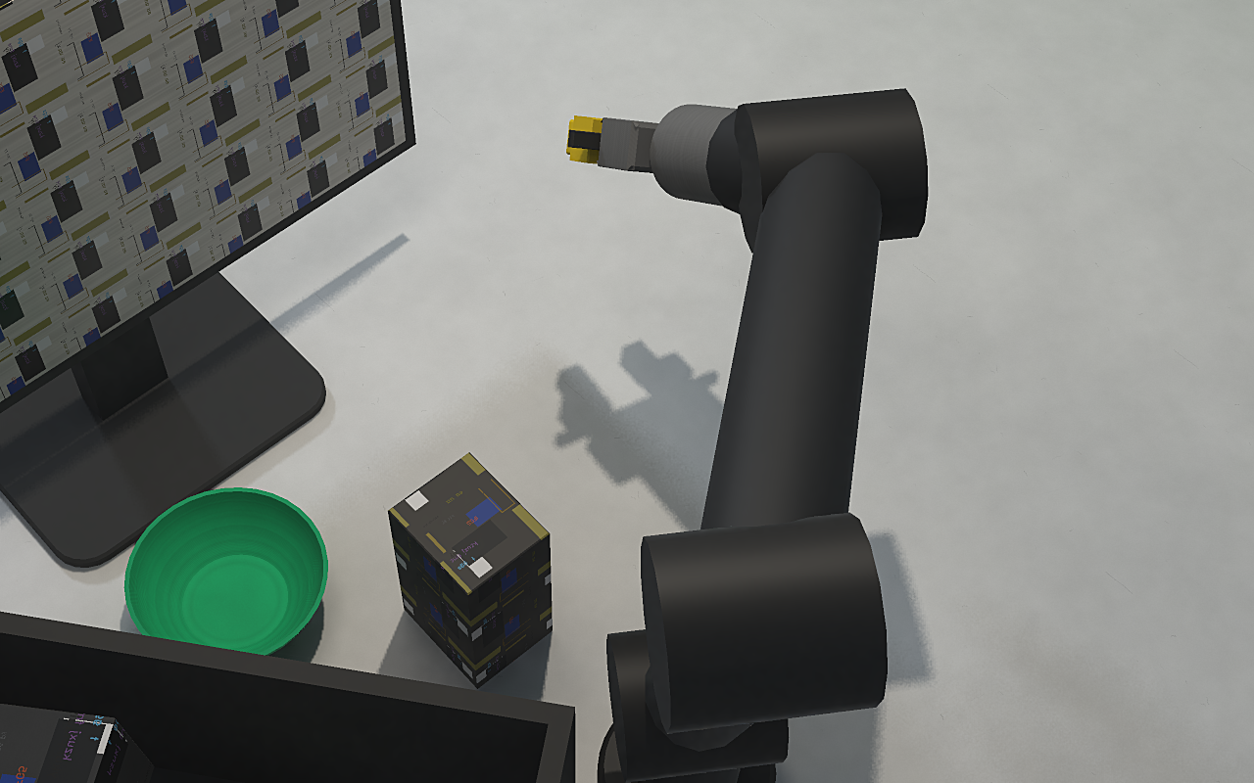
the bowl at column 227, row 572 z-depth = 1.27 m.
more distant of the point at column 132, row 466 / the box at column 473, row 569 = The point at column 132, row 466.
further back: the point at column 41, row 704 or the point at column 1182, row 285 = The point at column 1182, row 285.
